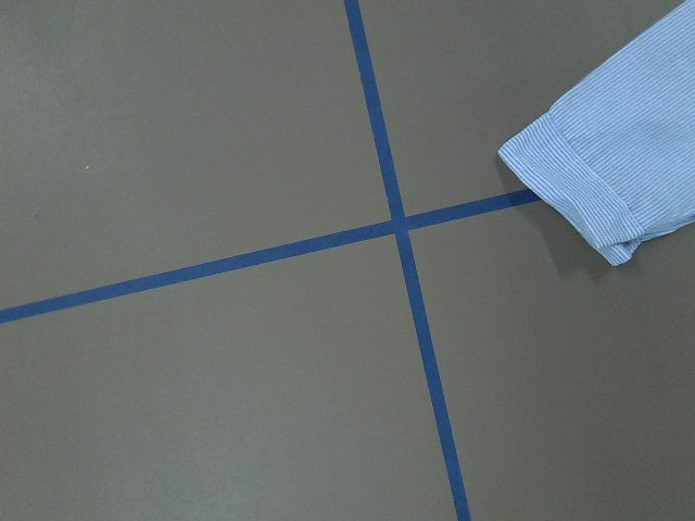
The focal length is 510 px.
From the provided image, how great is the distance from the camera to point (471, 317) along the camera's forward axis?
372 millimetres

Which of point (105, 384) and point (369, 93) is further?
point (105, 384)

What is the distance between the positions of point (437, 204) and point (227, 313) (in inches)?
6.94

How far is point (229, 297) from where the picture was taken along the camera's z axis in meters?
0.382

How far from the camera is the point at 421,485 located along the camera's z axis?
38.3 cm

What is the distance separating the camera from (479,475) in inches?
14.95

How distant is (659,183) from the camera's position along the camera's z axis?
0.352m

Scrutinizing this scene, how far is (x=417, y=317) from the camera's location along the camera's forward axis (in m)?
0.374

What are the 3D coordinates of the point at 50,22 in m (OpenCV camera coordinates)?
(-0.222, -0.180, 0.374)

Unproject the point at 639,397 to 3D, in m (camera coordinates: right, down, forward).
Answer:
(0.213, 0.098, 0.369)

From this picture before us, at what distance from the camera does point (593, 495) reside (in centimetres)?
37.6

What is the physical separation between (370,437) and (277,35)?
0.305m

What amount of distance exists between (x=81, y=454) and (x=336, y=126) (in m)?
0.323

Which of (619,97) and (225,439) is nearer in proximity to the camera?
(619,97)

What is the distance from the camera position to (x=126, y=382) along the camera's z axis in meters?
0.392

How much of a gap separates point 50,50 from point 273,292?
0.246 meters

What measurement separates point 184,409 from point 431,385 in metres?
0.191

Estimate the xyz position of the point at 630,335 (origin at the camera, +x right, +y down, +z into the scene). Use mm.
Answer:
(205, 53, 366)

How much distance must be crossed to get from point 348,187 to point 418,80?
9.1cm

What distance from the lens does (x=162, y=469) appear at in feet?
1.296
